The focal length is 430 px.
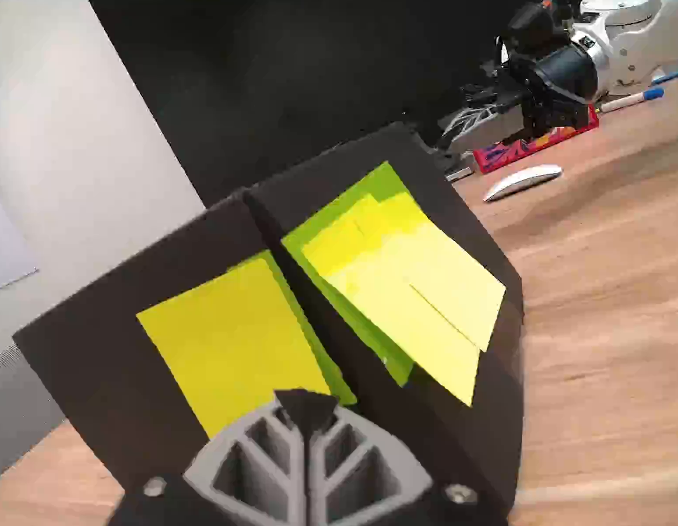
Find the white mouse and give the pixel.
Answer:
[523, 183]

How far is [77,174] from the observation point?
74.69 inches

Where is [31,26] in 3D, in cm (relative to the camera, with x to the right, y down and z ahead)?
(-138.1, -109.3, 167.2)

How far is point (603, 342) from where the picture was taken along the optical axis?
0.744 feet

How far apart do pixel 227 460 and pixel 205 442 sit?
12.3 centimetres

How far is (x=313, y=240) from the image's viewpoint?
14.8 centimetres

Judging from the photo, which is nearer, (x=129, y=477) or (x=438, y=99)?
(x=129, y=477)

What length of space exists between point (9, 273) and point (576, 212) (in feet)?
8.754

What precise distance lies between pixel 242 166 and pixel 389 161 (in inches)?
50.16

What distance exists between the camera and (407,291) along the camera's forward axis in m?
0.166

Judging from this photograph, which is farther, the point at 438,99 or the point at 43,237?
the point at 43,237

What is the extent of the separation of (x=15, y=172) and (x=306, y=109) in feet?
5.986

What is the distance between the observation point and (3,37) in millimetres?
1751

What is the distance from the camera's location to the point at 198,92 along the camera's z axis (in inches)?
54.67

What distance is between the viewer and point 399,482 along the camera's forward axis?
7.7 centimetres

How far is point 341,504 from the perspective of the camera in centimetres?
7.9

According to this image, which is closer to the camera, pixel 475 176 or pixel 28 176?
pixel 475 176

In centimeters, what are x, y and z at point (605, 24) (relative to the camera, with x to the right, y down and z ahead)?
(26.7, -23.8, 39.7)
